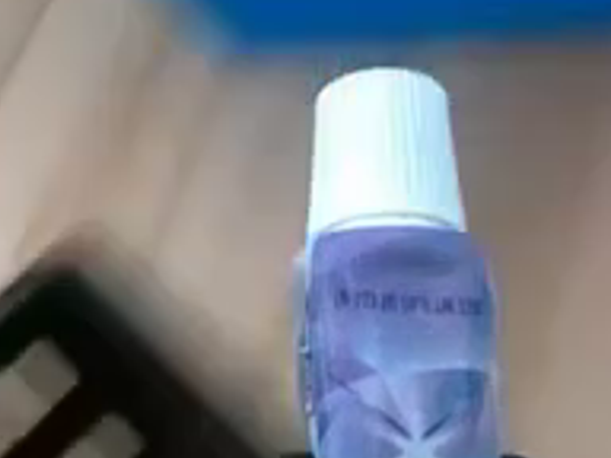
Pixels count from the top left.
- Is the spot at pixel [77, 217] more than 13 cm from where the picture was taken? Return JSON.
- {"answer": true}
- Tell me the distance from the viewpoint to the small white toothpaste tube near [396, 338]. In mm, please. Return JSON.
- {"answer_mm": 101}
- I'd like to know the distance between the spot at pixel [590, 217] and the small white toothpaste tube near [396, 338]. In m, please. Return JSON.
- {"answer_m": 0.115}
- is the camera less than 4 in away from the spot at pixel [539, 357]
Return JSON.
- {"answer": false}
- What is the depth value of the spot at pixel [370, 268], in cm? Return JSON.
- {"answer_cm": 10.6}
